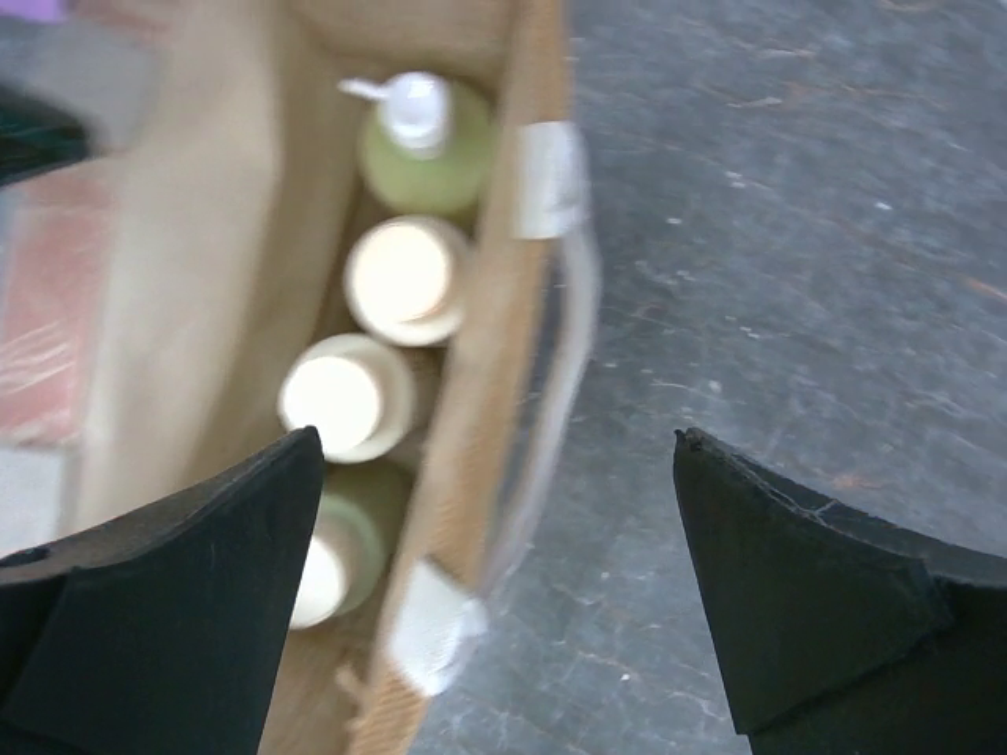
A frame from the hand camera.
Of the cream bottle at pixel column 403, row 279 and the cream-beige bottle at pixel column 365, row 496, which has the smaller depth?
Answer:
The cream bottle
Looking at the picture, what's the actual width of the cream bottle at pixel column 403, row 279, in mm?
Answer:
55 millimetres
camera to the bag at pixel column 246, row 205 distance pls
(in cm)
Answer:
28.5 centimetres
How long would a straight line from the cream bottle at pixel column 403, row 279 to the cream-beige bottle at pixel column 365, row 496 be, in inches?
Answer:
4.9 inches
